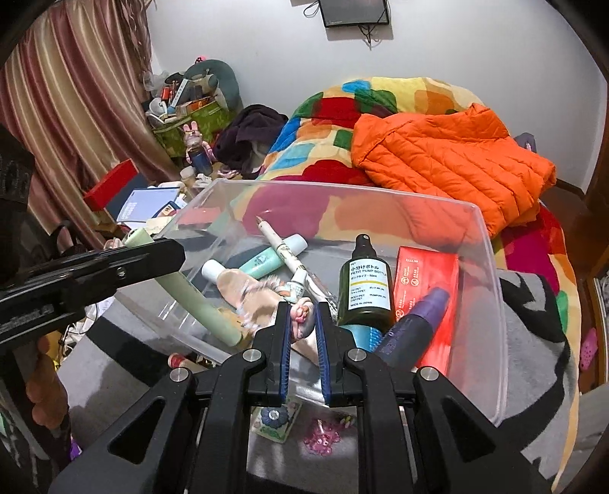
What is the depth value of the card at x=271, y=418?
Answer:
approx. 126 mm
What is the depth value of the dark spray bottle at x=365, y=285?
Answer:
approx. 151 mm
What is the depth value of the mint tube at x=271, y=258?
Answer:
approx. 223 mm
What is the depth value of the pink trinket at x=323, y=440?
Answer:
approx. 116 mm
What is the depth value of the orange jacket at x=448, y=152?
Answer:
approx. 359 mm
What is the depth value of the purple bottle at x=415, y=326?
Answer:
approx. 118 mm
